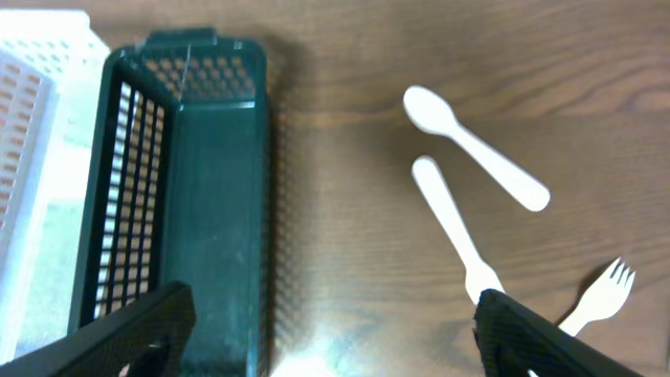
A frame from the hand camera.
I need to know: is point (615, 101) over 60 cm from the camera? no
Find the distance between point (551, 164) and the camera. I need it in cm. around 31.1 cm
the depth at point (176, 34) in cm? around 25.8 cm
What's the z-distance of point (534, 179) from the camera in cm? around 30.9 cm
I want to know how far point (311, 170) is from the camera. I need it in cm. around 32.6 cm
Where along the depth axis is point (28, 28), counting from the camera in cm? around 27.6 cm
What's the z-distance of point (63, 306) from the camera in cm? around 31.4 cm
